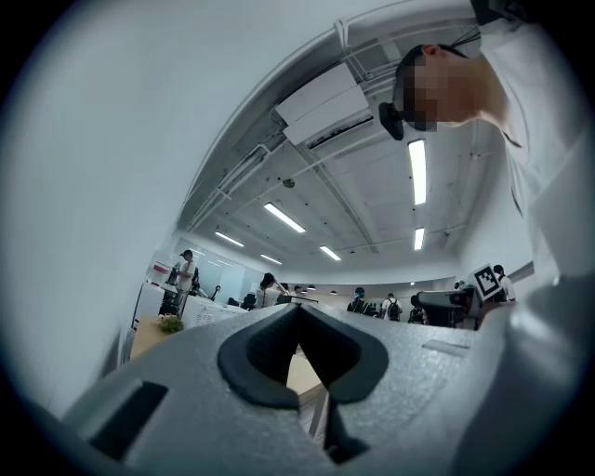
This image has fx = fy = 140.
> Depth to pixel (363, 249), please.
5398 millimeters
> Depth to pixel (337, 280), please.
5531 millimeters
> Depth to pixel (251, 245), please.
6425 millimeters
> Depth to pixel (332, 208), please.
3766 millimeters
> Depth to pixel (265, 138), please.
2242 millimeters
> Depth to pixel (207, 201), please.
2824 millimeters
